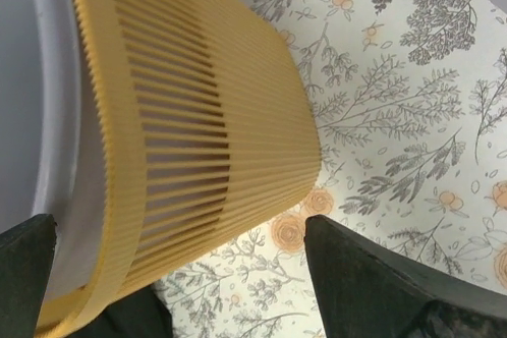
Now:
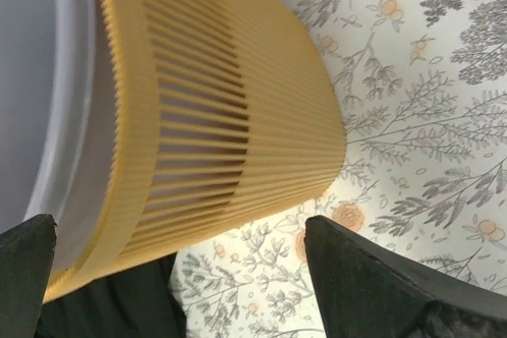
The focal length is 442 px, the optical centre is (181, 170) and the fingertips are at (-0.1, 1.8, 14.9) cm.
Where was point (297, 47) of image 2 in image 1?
[264, 45]
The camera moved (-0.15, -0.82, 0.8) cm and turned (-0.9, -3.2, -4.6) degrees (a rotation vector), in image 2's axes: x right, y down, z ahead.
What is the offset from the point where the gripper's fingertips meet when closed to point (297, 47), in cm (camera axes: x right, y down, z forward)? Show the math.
In image 1: (264, 45)
Lens distortion: small
Without the rotation = (264, 45) rotated by (0.9, 3.2, 4.6) degrees = (301, 44)
Disparity in x = 301 − 297 = 4 px, too small to triangulate
Depth by eye ≈ 34.7 cm
Right of the camera = (x − centre x) × depth / focal length = (297 − 181) × 34.7 / 442 = 9.1 cm
Down from the camera = (y − centre y) × depth / focal length = (47 − 170) × 34.7 / 442 = -9.7 cm
From the fingertips = (right, down, depth) − fingertips = (9.1, -9.7, 34.7) − (-0.1, 1.8, 14.9) = (9.2, -11.5, 19.8) cm
Between the fingers? no
